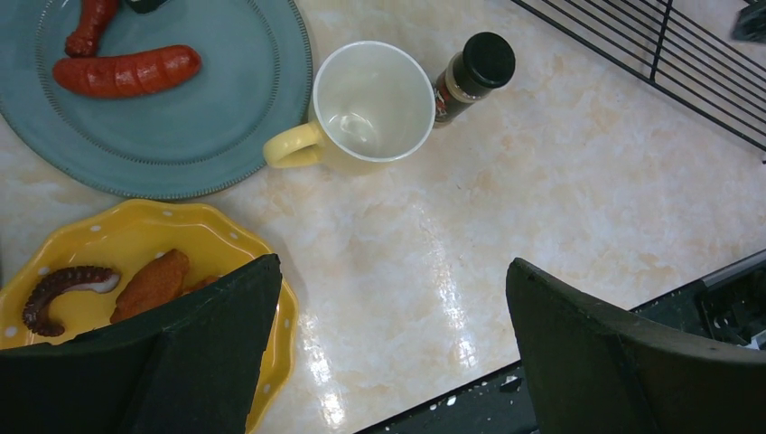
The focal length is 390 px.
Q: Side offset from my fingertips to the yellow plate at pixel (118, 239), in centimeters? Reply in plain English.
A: The lateral move that lines the hand up with the yellow plate at pixel (118, 239) is 19.9 cm to the left.
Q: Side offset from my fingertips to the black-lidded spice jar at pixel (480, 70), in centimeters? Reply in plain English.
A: The lateral move that lines the hand up with the black-lidded spice jar at pixel (480, 70) is 6.2 cm to the right.
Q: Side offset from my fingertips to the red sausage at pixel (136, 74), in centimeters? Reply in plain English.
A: The lateral move that lines the hand up with the red sausage at pixel (136, 74) is 18.0 cm to the left.
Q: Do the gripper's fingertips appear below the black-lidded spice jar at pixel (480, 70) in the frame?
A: Yes.
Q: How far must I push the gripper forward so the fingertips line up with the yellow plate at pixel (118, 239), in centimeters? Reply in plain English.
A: Ignoring sideways offset, the yellow plate at pixel (118, 239) is ahead of the fingertips along the approach axis by 8.9 cm.
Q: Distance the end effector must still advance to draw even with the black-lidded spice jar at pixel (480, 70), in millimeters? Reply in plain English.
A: Along the gripper's pointing direction, the black-lidded spice jar at pixel (480, 70) lies ahead of the fingertips by 170 mm.
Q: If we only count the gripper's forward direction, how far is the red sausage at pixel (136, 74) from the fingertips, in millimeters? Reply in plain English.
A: Moving straight along its axis, the tool tip reaches the level of the red sausage at pixel (136, 74) after 173 mm.
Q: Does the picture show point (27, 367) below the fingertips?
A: Yes.
